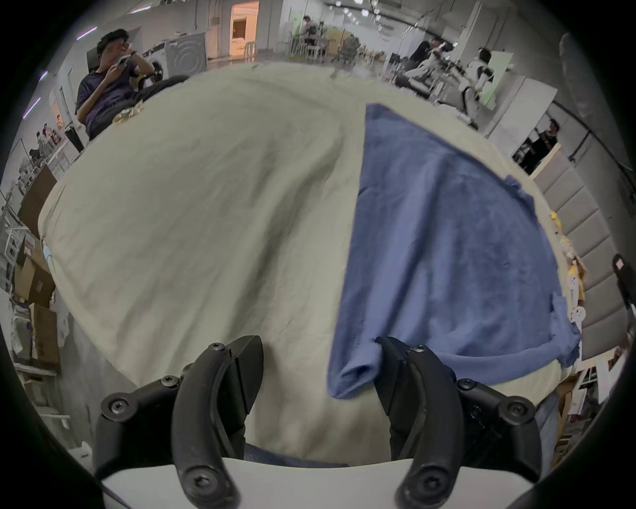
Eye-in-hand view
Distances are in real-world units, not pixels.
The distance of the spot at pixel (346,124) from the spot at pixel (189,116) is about 23.2 cm.
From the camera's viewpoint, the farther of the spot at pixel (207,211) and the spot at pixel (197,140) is the spot at pixel (197,140).
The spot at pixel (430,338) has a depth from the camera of 14.1 cm.
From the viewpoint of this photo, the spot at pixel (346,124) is 20.7 cm away.
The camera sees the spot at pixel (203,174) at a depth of 14.2 cm.
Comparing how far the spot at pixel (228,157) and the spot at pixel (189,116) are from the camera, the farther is the spot at pixel (189,116).
